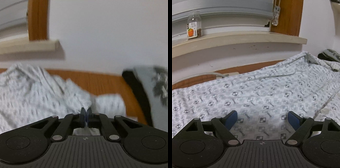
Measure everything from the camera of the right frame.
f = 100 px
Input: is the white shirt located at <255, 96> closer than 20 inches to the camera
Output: Yes.
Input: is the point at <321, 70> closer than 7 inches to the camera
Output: No.
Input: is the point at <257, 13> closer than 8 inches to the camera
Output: No.
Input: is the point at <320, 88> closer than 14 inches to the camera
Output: Yes.
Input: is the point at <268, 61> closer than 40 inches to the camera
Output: Yes.
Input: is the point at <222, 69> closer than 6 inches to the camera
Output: No.
